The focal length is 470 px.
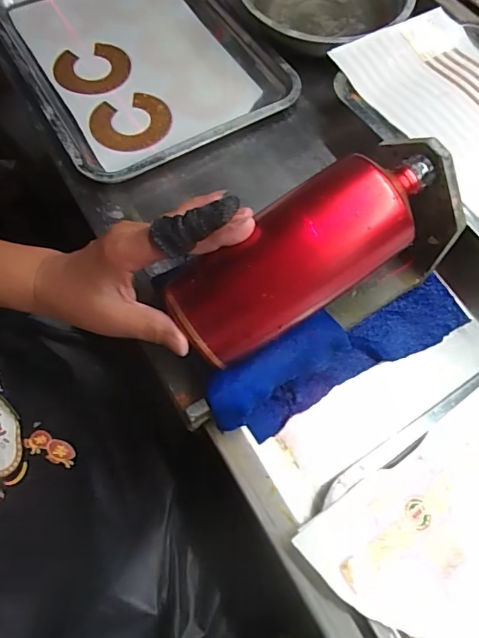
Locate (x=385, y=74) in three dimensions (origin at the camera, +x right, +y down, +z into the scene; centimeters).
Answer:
(15.0, -25.1, 45.8)

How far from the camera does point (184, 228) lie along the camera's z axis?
0.975 ft

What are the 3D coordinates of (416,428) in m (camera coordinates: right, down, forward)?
(0.136, 0.082, 0.363)

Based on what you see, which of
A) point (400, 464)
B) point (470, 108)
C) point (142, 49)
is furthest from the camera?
point (142, 49)

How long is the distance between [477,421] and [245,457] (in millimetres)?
182

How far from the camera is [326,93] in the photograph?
0.516 meters

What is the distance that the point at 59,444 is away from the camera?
372mm

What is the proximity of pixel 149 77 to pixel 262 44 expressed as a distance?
141 mm

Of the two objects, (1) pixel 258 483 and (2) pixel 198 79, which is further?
(2) pixel 198 79

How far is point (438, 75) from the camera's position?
1.497 feet

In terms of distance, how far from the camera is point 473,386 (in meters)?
0.372

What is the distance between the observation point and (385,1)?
541 millimetres

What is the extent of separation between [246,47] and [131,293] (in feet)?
1.273

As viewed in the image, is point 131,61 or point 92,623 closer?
point 92,623

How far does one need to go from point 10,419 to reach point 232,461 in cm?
16.5

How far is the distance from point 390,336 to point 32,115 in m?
0.442

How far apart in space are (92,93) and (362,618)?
553mm

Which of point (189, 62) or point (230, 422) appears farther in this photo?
point (189, 62)

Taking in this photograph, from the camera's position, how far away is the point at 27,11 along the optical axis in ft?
1.950

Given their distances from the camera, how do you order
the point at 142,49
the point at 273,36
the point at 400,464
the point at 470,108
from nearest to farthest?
the point at 400,464
the point at 470,108
the point at 273,36
the point at 142,49

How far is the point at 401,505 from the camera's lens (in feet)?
1.138

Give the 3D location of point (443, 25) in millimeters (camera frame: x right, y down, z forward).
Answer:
(218, -314, 470)

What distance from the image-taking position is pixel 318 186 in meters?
0.310
